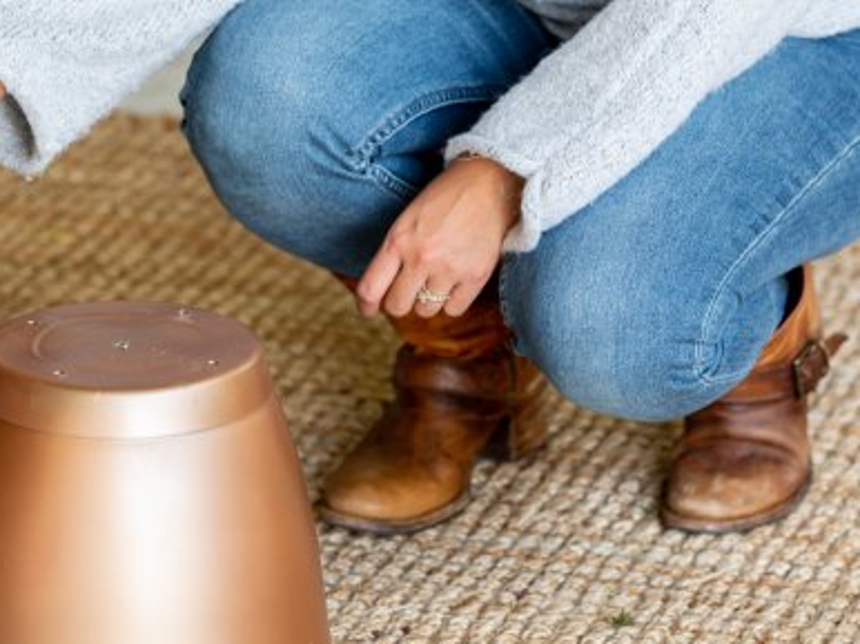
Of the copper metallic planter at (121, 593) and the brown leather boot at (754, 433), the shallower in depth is the copper metallic planter.
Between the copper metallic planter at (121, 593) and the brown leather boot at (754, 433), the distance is 65 cm.
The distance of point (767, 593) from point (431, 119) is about 40 cm.
